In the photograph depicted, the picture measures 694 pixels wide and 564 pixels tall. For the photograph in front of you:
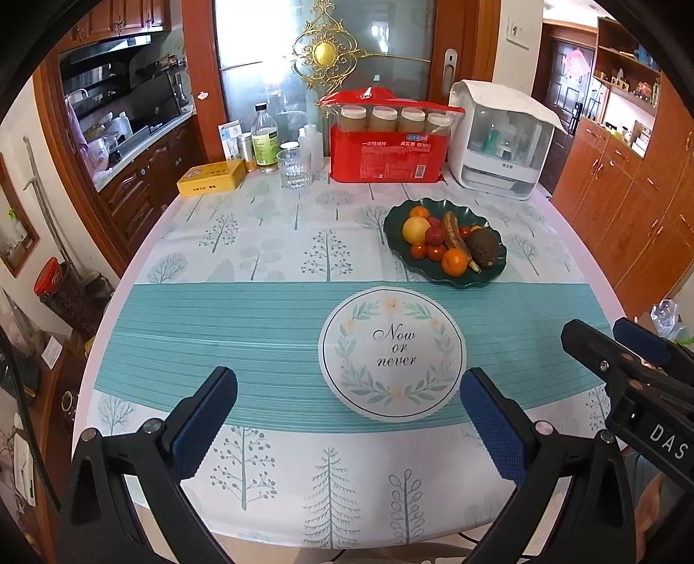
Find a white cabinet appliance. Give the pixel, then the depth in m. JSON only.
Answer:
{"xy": [499, 143], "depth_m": 0.513}

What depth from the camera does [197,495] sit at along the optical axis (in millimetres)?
216

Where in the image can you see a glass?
[294,168]

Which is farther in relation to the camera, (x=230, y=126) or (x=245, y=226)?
(x=230, y=126)

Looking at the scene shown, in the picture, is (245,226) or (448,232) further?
(245,226)

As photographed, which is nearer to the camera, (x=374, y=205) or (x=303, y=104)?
(x=374, y=205)

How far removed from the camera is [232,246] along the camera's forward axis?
1.562ft

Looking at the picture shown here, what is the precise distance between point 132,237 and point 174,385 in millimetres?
1358

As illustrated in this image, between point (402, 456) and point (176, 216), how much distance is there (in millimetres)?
689

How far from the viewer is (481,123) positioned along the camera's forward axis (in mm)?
481

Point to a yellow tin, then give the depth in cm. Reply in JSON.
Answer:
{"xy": [213, 178], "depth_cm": 58.4}

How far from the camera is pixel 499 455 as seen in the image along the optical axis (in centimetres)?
6.8

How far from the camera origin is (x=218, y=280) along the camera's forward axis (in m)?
0.42

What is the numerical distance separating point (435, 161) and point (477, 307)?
1.279 ft

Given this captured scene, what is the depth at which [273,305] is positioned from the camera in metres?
0.39

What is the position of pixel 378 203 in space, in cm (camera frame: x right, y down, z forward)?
(7.2, -20.0, 56.2)

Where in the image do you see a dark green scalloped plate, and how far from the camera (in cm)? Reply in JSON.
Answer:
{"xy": [393, 224], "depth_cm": 48.4}

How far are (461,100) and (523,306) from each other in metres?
0.52

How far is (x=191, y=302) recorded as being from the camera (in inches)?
15.49

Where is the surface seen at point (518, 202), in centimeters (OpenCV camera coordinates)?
(48.9, -25.7, 60.5)

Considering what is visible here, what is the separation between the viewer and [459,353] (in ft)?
1.12
